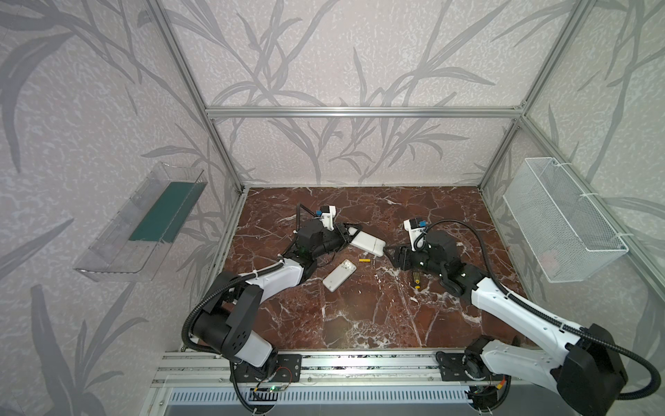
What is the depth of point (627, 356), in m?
0.392
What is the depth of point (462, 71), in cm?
88.5
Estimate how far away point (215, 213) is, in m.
1.102
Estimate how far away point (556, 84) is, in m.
0.849
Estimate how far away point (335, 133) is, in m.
1.077
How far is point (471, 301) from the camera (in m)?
0.571
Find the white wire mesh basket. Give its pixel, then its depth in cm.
(567, 235), 65.3 cm
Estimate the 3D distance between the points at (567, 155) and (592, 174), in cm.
10.8
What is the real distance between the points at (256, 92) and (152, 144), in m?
0.382
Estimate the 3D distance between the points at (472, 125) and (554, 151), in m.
0.317
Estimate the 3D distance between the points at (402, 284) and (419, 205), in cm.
40.4
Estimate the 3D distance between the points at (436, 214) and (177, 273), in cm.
102.9
